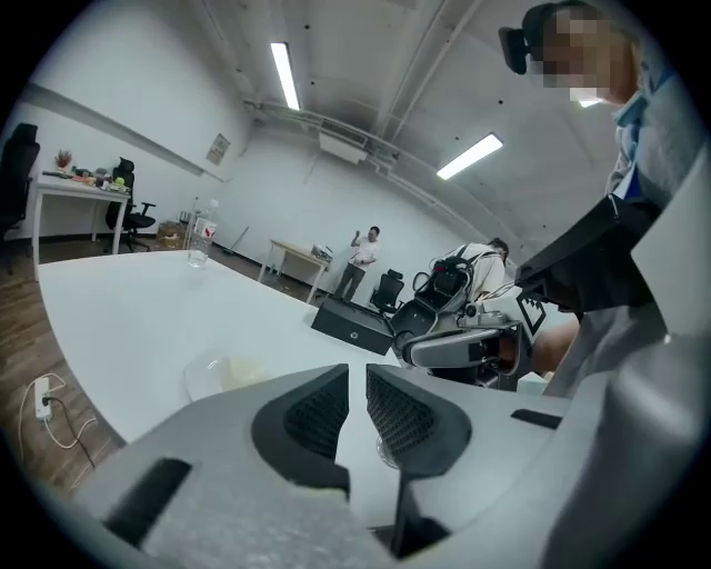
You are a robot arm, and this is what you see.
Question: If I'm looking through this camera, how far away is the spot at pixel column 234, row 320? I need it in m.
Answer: I'd estimate 0.28 m.

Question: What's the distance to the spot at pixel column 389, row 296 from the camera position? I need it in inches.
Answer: About 108 in from the camera.

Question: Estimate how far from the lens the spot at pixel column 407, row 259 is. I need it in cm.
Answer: Its depth is about 308 cm.

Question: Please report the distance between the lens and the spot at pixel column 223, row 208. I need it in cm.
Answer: 261 cm.

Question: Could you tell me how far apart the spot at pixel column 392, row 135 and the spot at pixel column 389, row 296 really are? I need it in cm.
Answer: Best guess: 257 cm.

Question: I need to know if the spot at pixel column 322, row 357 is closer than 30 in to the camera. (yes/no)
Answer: yes

